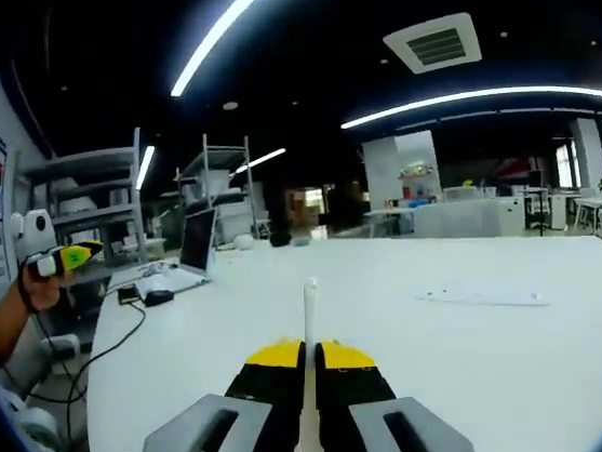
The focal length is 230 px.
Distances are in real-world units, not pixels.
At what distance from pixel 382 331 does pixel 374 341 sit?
0.093 ft

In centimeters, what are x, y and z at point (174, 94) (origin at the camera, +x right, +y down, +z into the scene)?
(-149.5, -155.2, 205.9)

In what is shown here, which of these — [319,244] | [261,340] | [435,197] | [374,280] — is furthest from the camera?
[435,197]

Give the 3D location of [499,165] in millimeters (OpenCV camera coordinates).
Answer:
(4248, -1358, 3398)

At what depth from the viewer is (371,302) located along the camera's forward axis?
1.375ft

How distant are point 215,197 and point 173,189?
3.58 meters

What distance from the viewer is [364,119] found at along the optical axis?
3789 mm

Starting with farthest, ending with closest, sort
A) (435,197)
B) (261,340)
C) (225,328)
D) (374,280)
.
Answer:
(435,197), (374,280), (225,328), (261,340)

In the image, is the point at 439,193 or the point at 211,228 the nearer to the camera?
the point at 211,228

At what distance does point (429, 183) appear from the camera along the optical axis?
11.194 ft

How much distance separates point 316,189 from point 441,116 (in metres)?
3.48

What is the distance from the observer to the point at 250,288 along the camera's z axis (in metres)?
0.62

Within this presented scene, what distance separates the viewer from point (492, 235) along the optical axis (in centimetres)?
74.3

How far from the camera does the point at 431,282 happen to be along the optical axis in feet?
1.47

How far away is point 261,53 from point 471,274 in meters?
2.59

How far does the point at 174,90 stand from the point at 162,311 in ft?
8.41

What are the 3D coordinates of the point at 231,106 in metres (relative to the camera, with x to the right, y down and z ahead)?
(-1.044, -1.790, 2.978)

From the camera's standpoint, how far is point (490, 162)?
139.69 inches

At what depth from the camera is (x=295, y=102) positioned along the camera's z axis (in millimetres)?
3151

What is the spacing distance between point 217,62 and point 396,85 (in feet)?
7.84

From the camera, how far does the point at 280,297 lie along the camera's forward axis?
0.52 meters

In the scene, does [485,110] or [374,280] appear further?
[485,110]

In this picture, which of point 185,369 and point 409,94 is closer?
point 185,369
